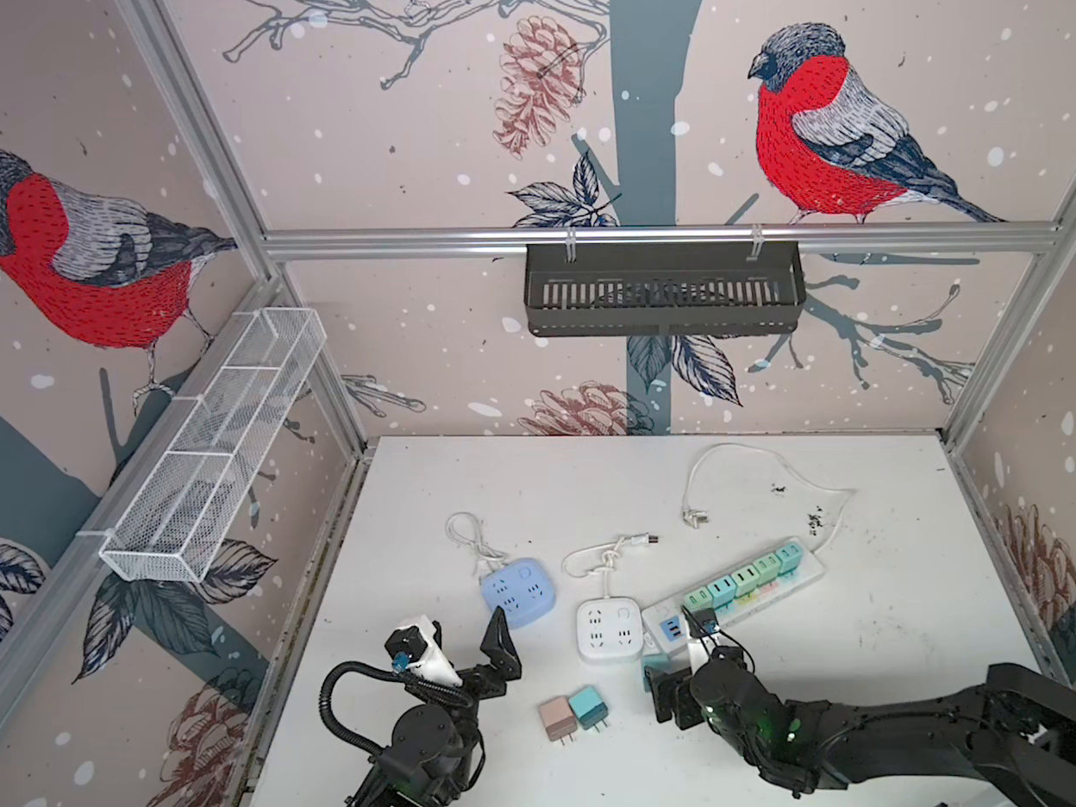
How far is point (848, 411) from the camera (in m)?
1.225
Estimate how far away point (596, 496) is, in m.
1.146
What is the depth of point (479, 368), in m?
1.148
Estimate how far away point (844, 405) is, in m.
1.225
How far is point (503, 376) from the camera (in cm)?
117.1
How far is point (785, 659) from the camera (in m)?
0.942
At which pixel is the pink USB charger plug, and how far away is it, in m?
(557, 715), 0.870 m
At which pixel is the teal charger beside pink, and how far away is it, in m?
(590, 709), 0.868 m
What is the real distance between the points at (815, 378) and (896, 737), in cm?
77.5
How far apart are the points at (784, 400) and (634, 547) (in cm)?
43.2
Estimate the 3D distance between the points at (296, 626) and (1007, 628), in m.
1.145
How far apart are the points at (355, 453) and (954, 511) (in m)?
1.151
